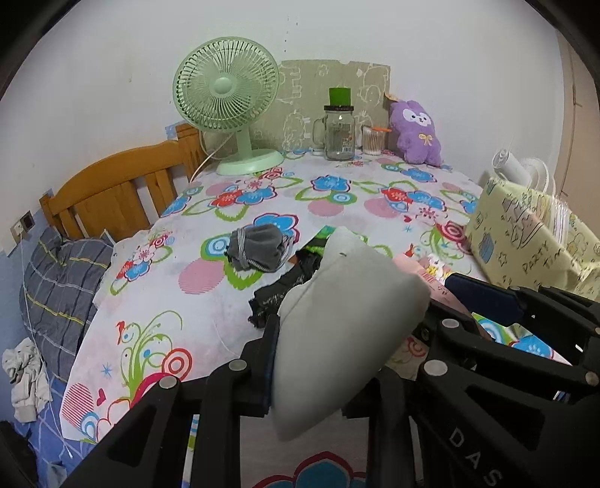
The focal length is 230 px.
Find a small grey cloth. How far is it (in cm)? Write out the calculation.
Location: (261, 248)
Edge pixels: (258, 225), (258, 270)
Size in pixels = 270 − 225 = 45 px
Physical size ≈ 4.7 cm
Distance = focal length × physical size / size in pixels = 230 × 4.7 / 45 = 24.0 cm
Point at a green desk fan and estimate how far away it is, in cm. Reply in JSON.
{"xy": [225, 82], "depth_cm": 31.2}
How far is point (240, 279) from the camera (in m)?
0.23
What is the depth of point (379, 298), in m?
0.06
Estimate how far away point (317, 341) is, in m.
0.06
